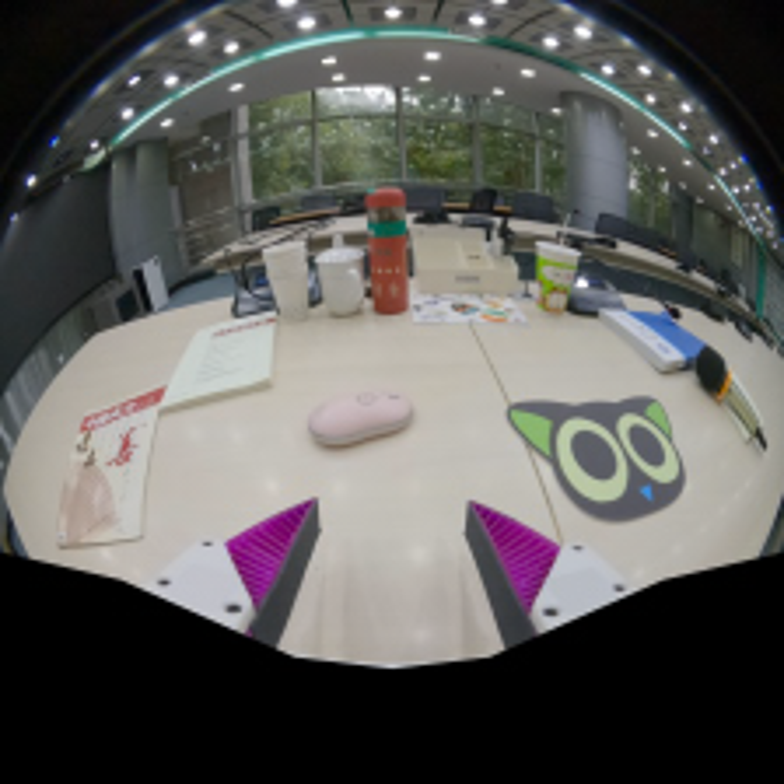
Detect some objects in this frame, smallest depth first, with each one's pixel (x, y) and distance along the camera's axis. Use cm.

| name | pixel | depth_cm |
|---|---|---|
| cat face mouse pad | [614, 460] | 24.8 |
| pink computer mouse | [376, 414] | 29.1 |
| red thermos bottle | [386, 208] | 42.2 |
| pale green notebook | [236, 355] | 43.0 |
| white mug | [341, 271] | 47.1 |
| colorful sticker sheet | [488, 309] | 54.3 |

